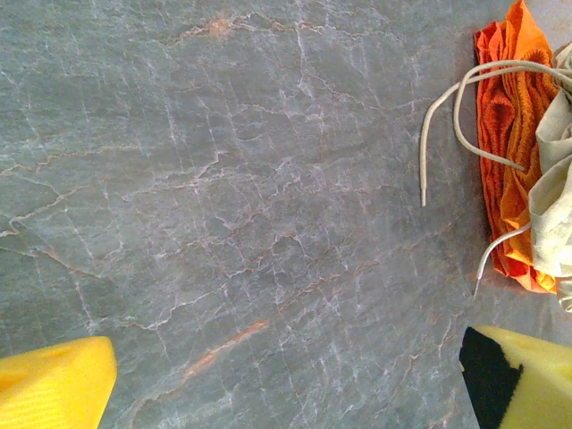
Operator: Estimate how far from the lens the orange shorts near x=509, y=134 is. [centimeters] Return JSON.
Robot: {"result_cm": 39.1}
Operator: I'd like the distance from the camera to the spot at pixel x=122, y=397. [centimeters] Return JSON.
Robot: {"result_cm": 14.9}
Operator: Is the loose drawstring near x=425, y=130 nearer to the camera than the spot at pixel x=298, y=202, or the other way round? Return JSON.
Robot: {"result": "spot at pixel x=298, y=202"}
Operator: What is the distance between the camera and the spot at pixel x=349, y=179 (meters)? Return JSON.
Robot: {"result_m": 0.253}
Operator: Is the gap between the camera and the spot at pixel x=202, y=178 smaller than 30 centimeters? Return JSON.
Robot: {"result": true}
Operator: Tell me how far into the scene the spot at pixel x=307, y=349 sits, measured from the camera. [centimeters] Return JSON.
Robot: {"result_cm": 21.6}
